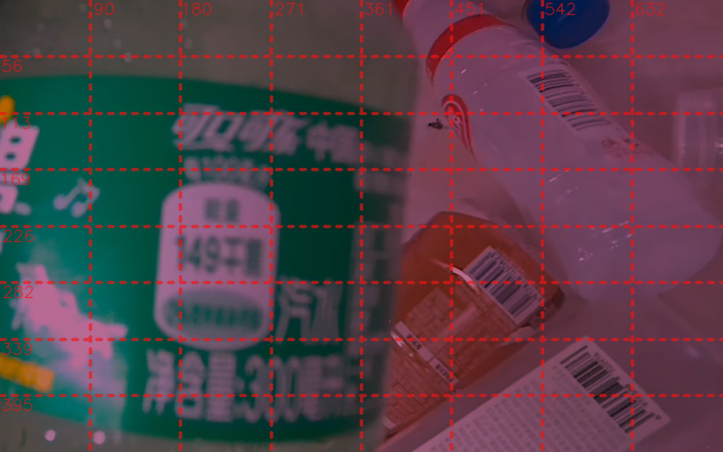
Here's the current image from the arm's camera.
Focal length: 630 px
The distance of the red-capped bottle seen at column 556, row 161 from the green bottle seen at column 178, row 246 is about 26.3 centimeters.
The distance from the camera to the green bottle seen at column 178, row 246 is 5.7 centimeters.
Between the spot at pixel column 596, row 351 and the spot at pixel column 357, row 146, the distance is 22.1 centimeters.
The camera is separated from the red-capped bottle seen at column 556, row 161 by 30.2 centimeters.
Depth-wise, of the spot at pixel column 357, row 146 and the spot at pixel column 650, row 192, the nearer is the spot at pixel column 357, row 146.
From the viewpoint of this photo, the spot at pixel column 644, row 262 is 29.1 centimeters away.
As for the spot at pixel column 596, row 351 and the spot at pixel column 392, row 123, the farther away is the spot at pixel column 596, row 351.
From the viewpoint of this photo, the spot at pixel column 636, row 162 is 29.8 centimeters away.
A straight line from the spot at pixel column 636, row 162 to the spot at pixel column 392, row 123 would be 24.6 centimeters long.
